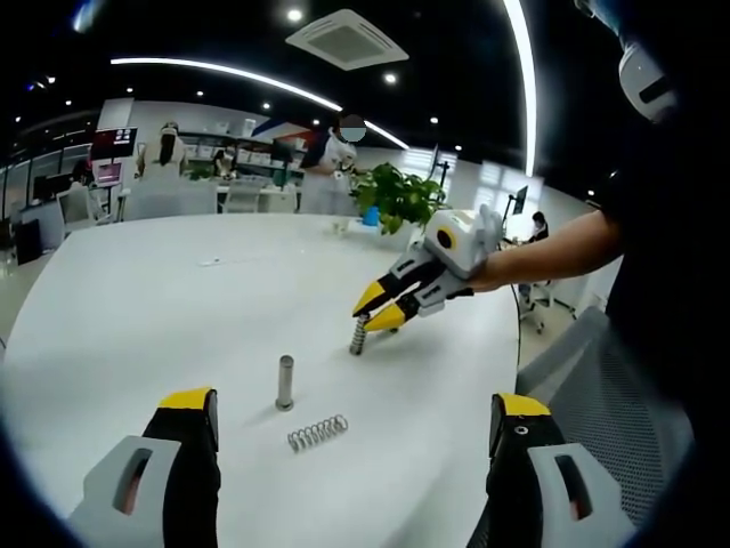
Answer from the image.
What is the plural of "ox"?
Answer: The plural of "ox" is "oxen".
Estimate the extra distance from the camera to pixel (x=514, y=338) compared with pixel (x=203, y=386).
Answer: 23.6 centimetres
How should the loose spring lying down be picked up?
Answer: Gently, without squashing its coils.
Would the potted plant at (x=399, y=194) be more than 200 centimetres from the camera in this shot? Reply YES or NO.
Answer: NO
If I drew a straight line from the potted plant at (x=399, y=194) to pixel (x=283, y=125), how long would it be?
Answer: 524.1 centimetres
Estimate depth: the pin at (x=283, y=383).
Answer: 17.9 centimetres
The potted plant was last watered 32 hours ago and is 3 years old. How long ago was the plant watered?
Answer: The plant was last watered 32 hours ago.
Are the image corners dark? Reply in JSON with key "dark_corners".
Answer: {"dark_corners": true}
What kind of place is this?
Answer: It looks like an open-plan office.
